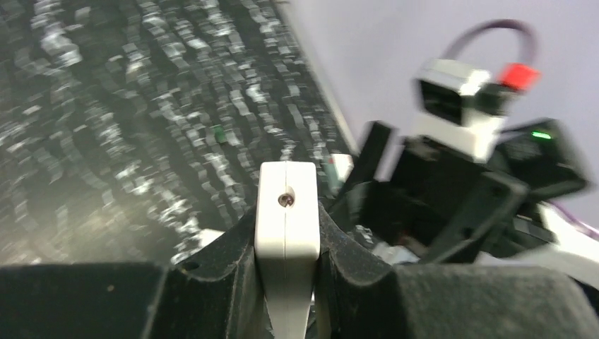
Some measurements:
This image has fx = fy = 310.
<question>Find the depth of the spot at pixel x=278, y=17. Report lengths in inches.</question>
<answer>Close to 30.2 in.</answer>
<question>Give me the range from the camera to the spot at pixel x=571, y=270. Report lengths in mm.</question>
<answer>That's 346 mm.</answer>
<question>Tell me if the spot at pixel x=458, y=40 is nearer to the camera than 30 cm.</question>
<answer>no</answer>
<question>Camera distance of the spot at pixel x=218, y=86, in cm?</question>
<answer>Roughly 55.5 cm from the viewpoint.</answer>
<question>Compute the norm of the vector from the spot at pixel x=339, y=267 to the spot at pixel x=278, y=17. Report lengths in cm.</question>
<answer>The distance is about 80.8 cm.</answer>
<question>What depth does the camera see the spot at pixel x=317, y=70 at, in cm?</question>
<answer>81.8 cm, roughly.</answer>
